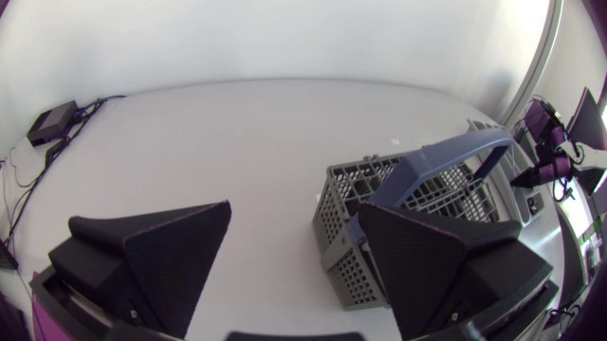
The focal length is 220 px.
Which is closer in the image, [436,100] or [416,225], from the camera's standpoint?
[416,225]

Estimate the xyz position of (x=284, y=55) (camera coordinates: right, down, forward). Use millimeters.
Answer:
(-28, -269, 539)

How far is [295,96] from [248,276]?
41.6 centimetres

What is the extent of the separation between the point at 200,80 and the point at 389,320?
0.669 m

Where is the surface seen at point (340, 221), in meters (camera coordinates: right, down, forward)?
(0.043, 0.062, 0.192)

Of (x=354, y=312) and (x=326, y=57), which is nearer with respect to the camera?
(x=354, y=312)

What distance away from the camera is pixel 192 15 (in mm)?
399

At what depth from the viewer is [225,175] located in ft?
1.115

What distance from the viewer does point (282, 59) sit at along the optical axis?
0.546m

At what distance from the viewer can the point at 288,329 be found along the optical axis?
0.639 ft

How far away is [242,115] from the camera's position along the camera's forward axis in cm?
45.0

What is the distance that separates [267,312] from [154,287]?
22.3 centimetres

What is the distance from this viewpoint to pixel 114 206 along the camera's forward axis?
265 millimetres

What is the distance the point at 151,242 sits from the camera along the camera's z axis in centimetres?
4.7

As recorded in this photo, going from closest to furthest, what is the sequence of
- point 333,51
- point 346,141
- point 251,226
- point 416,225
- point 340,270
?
1. point 416,225
2. point 340,270
3. point 251,226
4. point 346,141
5. point 333,51

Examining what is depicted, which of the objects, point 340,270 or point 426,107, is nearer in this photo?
point 340,270

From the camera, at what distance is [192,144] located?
38.0cm

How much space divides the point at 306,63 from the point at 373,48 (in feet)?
0.696

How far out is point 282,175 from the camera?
353 millimetres

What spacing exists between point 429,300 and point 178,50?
623 mm

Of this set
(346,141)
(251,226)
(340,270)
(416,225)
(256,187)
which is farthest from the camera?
(346,141)

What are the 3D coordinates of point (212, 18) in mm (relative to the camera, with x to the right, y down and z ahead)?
(-198, -332, 420)

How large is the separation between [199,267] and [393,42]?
2.328ft
